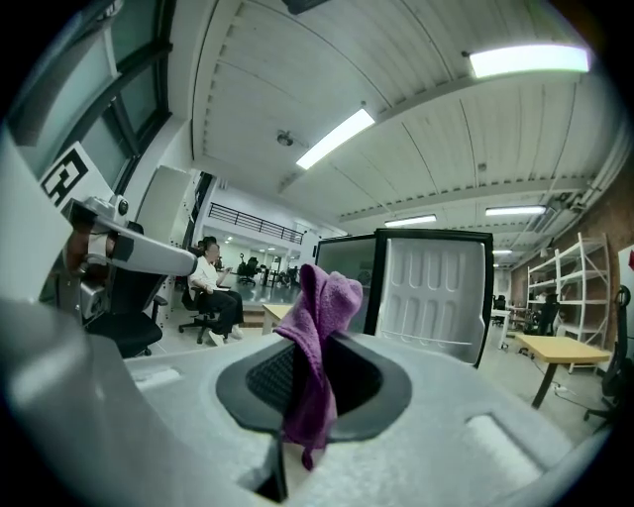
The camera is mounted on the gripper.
Which is closer to where the photo was taken from, the surface at x=295, y=240 or the surface at x=383, y=159?
The surface at x=383, y=159.
Which has the lower depth value, the purple cloth at x=315, y=337 or the surface at x=325, y=147?
The purple cloth at x=315, y=337.
I'd like the distance from the camera to the surface at x=326, y=211.
~4.01 m.
At what distance from the camera does the surface at x=236, y=154 appear?
~2.19 m.
Find the depth of the surface at x=250, y=130.
~1.68 m.
I'd like the distance from the camera to the surface at x=404, y=202.
~2.83 m.
